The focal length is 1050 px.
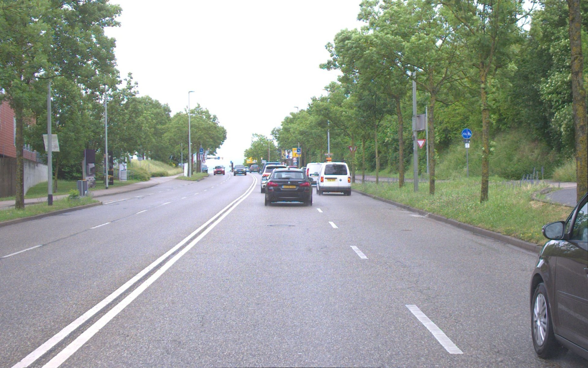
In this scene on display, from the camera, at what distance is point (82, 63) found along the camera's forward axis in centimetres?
3772

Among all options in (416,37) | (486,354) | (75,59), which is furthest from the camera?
(416,37)

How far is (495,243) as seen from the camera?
846 inches

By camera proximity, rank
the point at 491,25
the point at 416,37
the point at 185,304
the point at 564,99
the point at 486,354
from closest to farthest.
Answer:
the point at 486,354 < the point at 185,304 < the point at 491,25 < the point at 416,37 < the point at 564,99

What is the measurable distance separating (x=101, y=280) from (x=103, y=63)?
25904 mm

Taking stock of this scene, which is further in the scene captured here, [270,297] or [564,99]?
[564,99]

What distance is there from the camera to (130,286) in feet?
43.9

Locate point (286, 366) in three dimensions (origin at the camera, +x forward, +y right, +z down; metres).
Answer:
(8.11, -0.04, 1.43)

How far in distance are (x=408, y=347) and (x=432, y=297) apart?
3584 millimetres

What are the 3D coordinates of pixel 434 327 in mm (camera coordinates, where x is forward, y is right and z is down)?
(10042, 1363, 1396)

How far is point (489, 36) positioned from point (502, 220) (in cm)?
656

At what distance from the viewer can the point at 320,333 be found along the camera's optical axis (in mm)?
9796

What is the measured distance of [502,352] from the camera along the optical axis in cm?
887

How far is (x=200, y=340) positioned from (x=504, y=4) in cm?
2093

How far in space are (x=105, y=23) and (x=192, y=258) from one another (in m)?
23.9

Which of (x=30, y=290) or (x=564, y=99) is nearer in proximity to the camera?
(x=30, y=290)

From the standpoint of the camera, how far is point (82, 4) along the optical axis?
38326 millimetres

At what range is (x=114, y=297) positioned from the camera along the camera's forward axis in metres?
12.3

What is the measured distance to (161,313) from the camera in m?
11.0

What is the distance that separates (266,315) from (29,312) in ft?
8.41

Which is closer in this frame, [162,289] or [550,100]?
[162,289]

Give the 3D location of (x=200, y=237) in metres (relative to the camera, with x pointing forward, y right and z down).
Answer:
(22.97, -2.01, 1.24)

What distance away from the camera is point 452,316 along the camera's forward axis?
10929 mm
